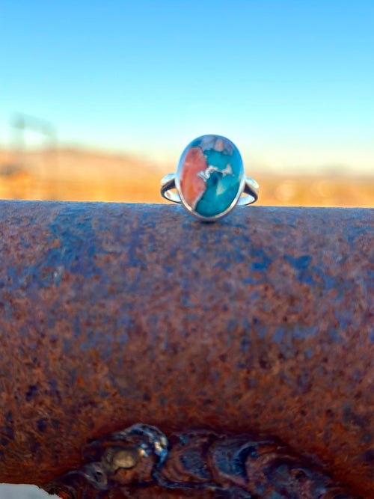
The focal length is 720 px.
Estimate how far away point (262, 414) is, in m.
0.141
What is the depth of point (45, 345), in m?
0.141
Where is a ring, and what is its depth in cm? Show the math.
Position in the image: (209, 179)
Edges: (161, 182), (255, 180)
Size in pixels = √((255 − 161)² + (182 − 180)²) = 94 px
True size ≈ 2.0 cm
Depth = focal length × true size / size in pixels = 720 × 2.0 / 94 = 15.3 cm
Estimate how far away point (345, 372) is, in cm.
13.9
